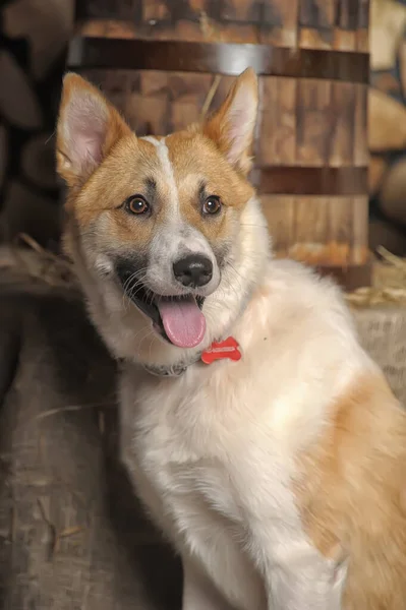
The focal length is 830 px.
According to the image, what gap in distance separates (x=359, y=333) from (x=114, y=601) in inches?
40.0

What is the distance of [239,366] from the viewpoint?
72.4 inches

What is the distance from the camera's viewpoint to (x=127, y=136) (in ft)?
6.23

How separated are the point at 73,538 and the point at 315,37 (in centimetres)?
158

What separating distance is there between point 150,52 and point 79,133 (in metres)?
0.55

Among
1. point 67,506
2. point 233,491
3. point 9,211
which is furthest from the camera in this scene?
point 9,211

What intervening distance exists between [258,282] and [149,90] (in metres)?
0.78

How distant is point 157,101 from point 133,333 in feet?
2.64

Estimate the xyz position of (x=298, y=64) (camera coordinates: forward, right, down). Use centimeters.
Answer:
(238, 28, -69)

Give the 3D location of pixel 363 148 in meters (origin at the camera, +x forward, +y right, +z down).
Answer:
(2.56, 0.50, -0.48)

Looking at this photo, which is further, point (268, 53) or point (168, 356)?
point (268, 53)

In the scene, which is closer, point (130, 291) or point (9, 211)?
point (130, 291)

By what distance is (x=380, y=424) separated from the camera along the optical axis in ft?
5.94

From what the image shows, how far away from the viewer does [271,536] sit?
5.61 feet

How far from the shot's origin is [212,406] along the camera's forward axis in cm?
182

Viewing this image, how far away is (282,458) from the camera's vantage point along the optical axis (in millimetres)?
1723

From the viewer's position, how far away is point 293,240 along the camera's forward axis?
2.47 metres

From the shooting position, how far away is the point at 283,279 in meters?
1.96

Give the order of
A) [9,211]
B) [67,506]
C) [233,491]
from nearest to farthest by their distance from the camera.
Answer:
[233,491]
[67,506]
[9,211]

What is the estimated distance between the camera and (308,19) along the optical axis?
7.83 feet

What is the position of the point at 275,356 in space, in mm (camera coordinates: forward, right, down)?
(1824, 159, 113)

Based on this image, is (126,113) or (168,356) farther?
(126,113)

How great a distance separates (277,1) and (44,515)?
158 centimetres
